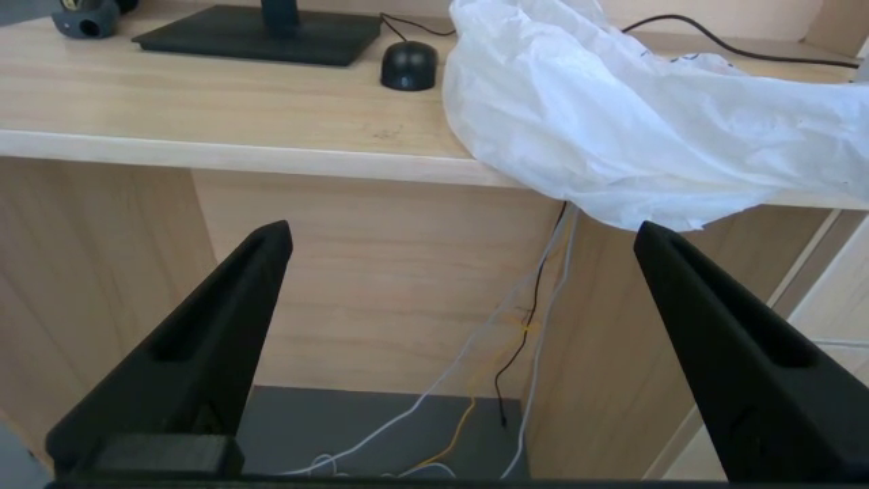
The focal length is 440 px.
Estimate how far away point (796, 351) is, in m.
0.083
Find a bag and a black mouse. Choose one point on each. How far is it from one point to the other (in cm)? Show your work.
Bag: pixel (653, 137), depth ≈ 22.2 cm
Black mouse: pixel (409, 72), depth ≈ 39.3 cm
Gap across the image ≈ 16.9 cm
Depth gap = 39.3 − 22.2 = 17.1 cm
Straight-line distance = √(gap across the image² + depth gap²) = √(16.9² + 17.1²) = 24.0 cm
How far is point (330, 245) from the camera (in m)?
0.887
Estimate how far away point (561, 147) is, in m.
0.244
